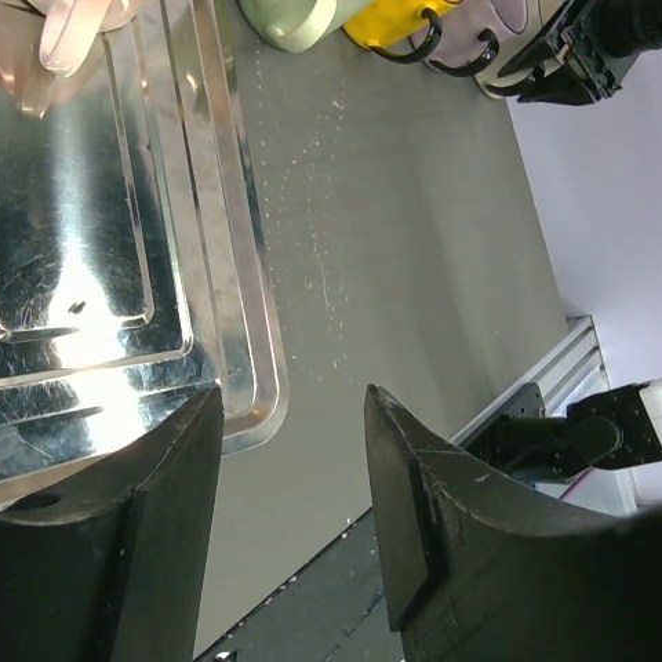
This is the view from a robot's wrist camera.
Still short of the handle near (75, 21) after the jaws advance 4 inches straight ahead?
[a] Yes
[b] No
a
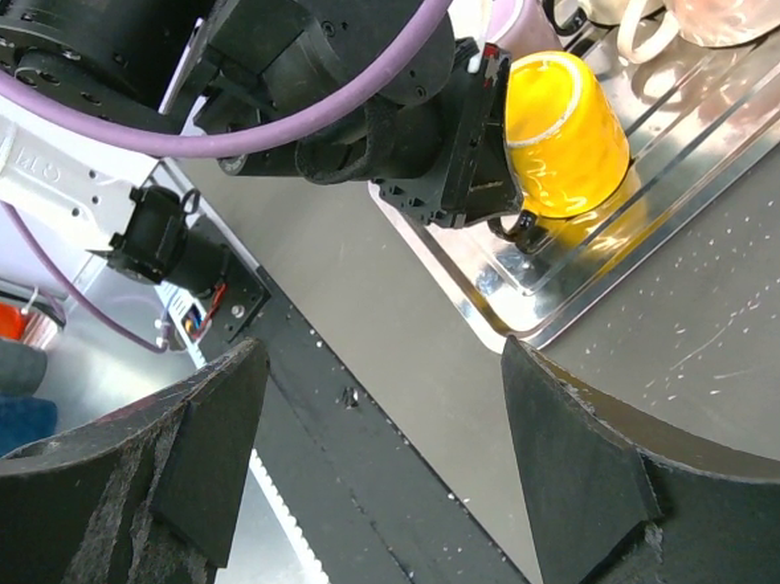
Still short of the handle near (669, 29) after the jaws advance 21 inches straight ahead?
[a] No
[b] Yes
a
